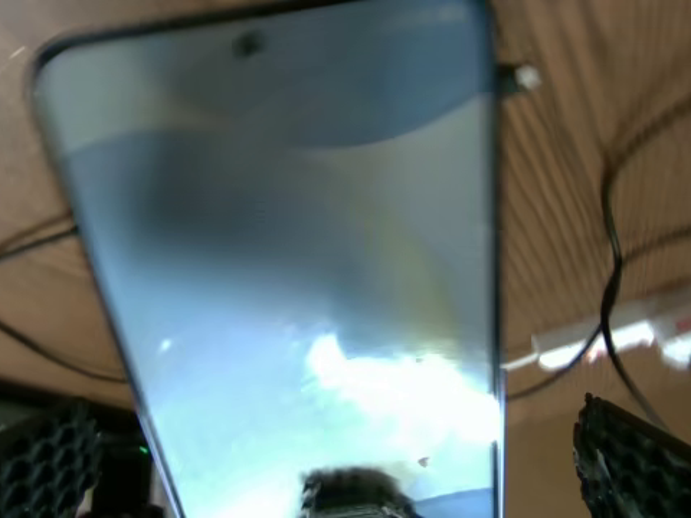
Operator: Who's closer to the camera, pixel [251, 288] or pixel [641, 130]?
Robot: It's pixel [251, 288].
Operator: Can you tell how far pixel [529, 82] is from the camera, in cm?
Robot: About 21.6 cm.
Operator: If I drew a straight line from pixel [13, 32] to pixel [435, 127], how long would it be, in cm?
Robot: Roughly 16.8 cm in a straight line.
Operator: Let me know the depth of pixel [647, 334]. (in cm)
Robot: The camera is 45.5 cm from pixel [647, 334].
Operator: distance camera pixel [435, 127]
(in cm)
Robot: I'd say 7.4 cm.
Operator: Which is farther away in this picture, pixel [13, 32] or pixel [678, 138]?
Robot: Farther: pixel [678, 138]
